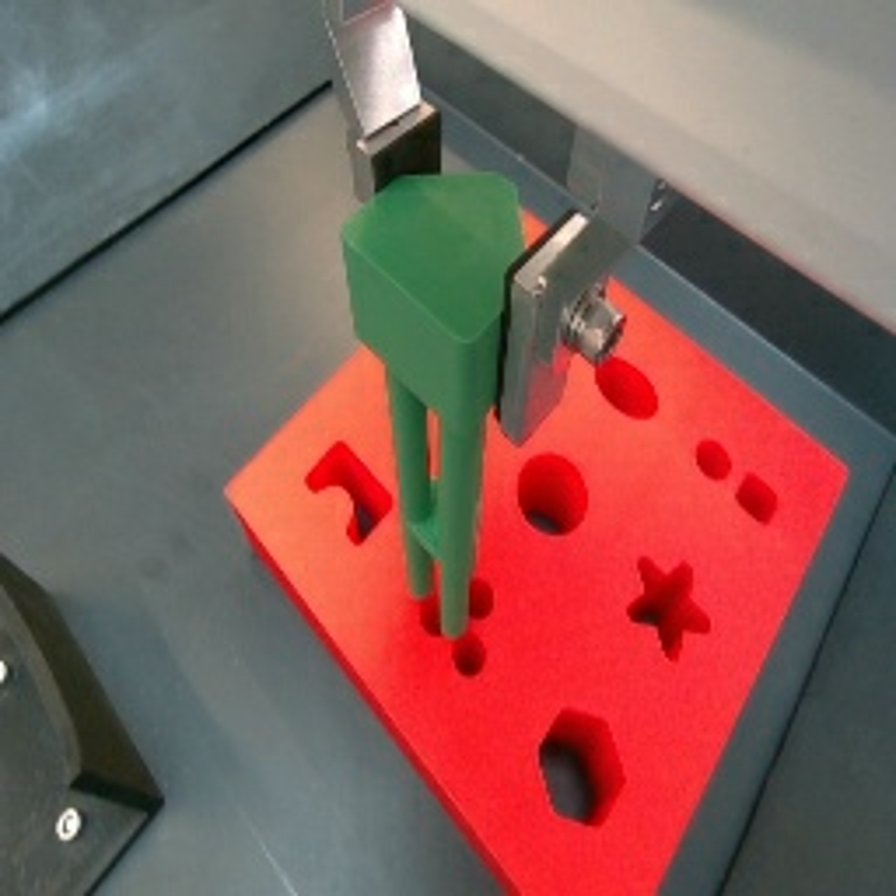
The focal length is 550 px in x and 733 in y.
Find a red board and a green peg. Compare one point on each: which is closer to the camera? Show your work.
Red board: at (687, 516), depth ≈ 27.1 cm
Green peg: at (428, 260), depth ≈ 13.1 cm
Comparison: 13.1 < 27.1
Answer: green peg
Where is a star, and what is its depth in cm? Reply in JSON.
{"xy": [666, 603], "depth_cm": 27.9}
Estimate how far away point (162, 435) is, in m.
0.348
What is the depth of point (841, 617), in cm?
29.5
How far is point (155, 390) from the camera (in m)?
0.363
